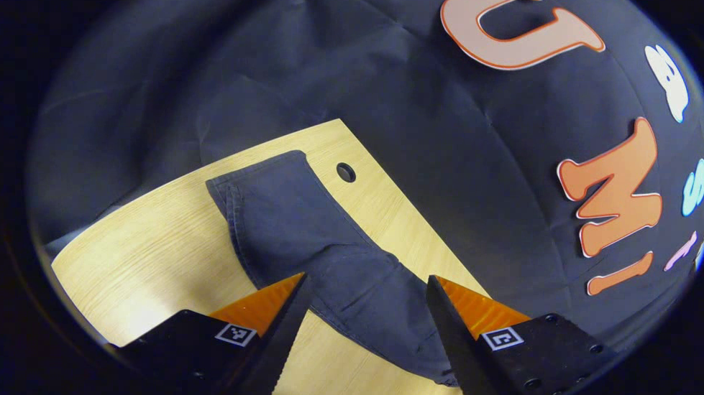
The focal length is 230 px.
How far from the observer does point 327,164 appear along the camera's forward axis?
1.798 feet

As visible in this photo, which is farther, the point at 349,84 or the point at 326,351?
the point at 349,84

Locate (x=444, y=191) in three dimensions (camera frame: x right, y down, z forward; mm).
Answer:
(258, -17, 608)

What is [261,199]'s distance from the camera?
0.370 metres

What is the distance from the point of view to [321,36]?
1.610ft

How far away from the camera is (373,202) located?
0.588 m

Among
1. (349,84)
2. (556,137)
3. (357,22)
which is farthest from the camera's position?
(349,84)

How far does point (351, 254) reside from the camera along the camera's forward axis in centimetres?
42.9

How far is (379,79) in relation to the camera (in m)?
0.544

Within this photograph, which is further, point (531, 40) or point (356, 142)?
point (356, 142)

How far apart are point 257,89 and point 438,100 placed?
0.544 m

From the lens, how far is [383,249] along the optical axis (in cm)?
51.7

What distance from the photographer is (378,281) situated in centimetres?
43.7

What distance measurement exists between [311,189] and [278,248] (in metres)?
0.167

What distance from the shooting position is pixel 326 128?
0.627 m

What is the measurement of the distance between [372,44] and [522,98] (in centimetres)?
40.9

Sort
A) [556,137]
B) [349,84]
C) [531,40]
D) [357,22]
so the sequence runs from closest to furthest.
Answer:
[531,40]
[556,137]
[357,22]
[349,84]

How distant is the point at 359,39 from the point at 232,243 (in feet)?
2.015

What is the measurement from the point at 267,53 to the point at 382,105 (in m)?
0.396

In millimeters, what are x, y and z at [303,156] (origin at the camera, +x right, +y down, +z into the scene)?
(-108, -103, 494)

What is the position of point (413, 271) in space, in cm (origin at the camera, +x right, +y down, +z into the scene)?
(15.2, 21.3, 53.9)

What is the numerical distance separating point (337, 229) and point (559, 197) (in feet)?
1.741

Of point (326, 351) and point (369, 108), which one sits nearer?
point (326, 351)
